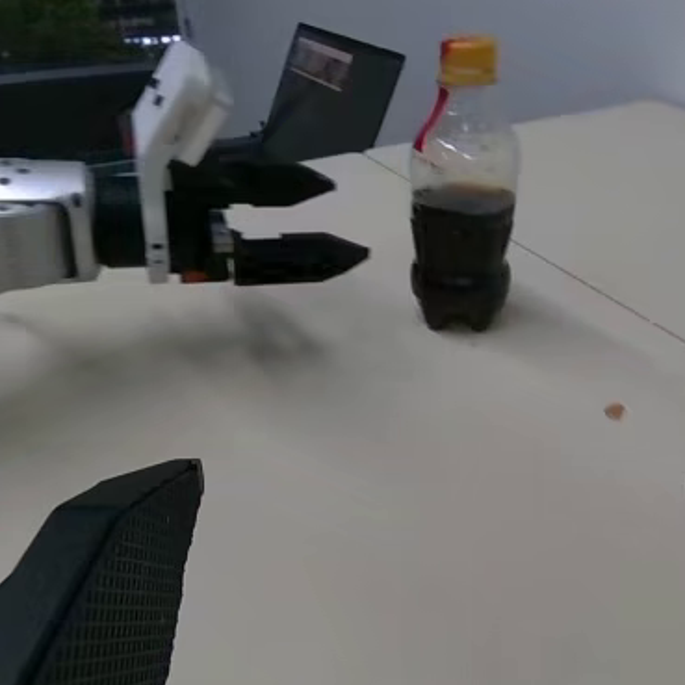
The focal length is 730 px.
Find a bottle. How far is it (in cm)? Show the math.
Pixel: (466, 143)
Opposite edges: (465, 36), (465, 323)
Span in pixels = 323 - 36 = 287 px
Physical span ≈ 15.6 cm
Distance = focal length * physical span / span in pixels = 730 * 15.6 / 287 = 39.7 cm
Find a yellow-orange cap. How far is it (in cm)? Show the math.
Pixel: (466, 54)
Opposite edges: (440, 61), (496, 61)
Span in pixels = 496 - 440 = 56 px
Physical span ≈ 2.9 cm
Distance = focal length * physical span / span in pixels = 730 * 2.9 / 56 = 37.8 cm
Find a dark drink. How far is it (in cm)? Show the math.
Pixel: (463, 221)
Opposite edges: (464, 184), (464, 323)
Span in pixels = 323 - 184 = 139 px
Physical span ≈ 8.2 cm
Distance = focal length * physical span / span in pixels = 730 * 8.2 / 139 = 43.1 cm
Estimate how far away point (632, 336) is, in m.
0.430
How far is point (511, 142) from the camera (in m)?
0.401
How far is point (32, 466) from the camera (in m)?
0.352
